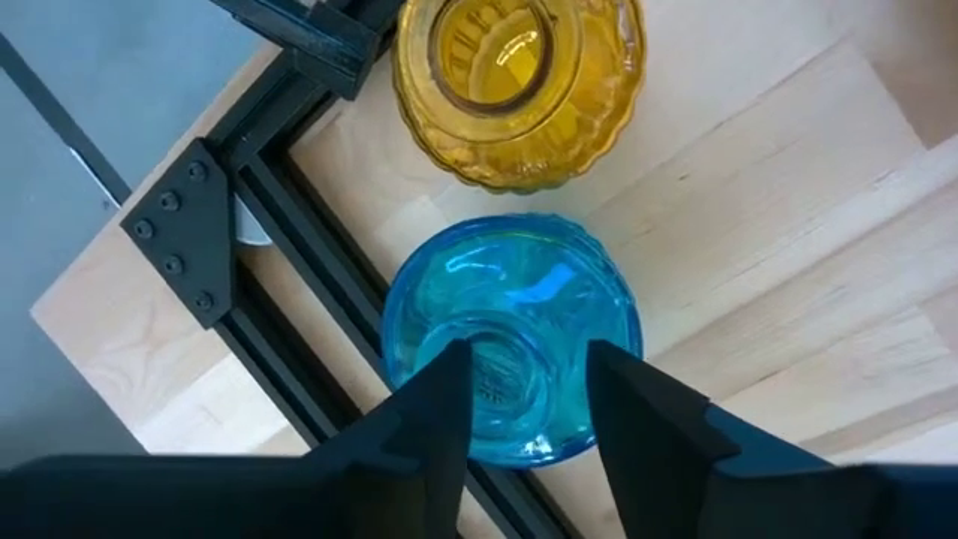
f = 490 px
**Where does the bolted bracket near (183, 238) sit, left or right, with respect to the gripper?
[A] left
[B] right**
A

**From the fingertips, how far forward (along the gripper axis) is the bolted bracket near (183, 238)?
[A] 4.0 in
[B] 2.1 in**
A

